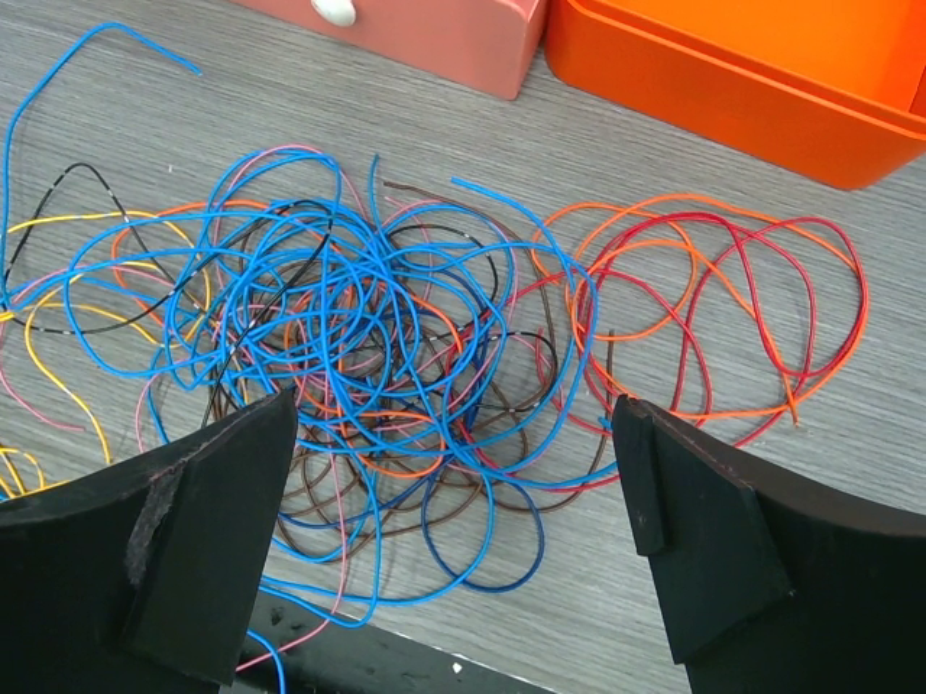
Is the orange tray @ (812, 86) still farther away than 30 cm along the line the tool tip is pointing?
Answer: No.
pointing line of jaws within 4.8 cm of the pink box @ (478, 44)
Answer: Yes.
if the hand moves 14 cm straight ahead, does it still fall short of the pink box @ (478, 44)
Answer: Yes.
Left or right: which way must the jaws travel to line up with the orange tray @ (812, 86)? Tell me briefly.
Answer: From what I can see, right.
